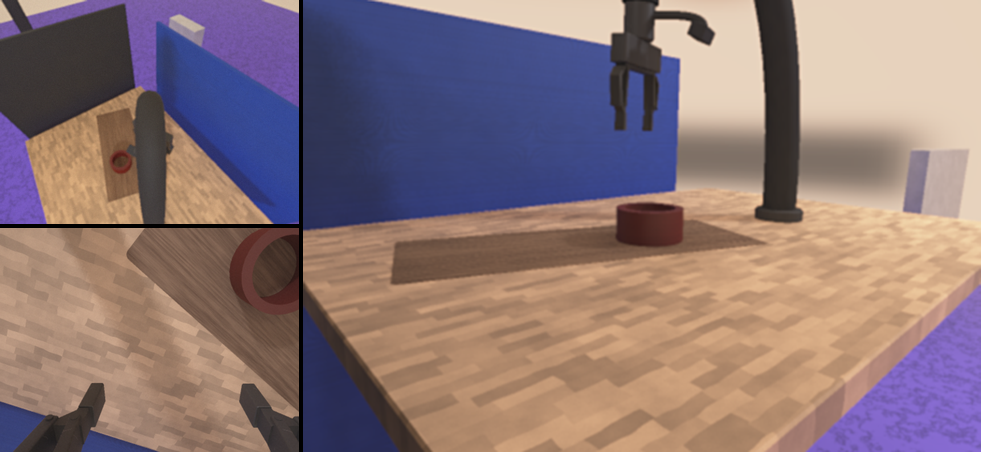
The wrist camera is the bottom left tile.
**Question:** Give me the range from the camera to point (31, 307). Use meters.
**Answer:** That's 0.319 meters.

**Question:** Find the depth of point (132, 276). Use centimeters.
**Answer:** 29.4 centimeters from the camera.

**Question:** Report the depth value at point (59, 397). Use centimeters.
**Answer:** Point (59, 397) sits about 37.9 centimeters away.

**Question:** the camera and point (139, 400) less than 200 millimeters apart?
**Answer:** no

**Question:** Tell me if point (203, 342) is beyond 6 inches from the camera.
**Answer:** yes

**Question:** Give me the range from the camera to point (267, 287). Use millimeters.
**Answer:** I'd estimate 288 millimeters.

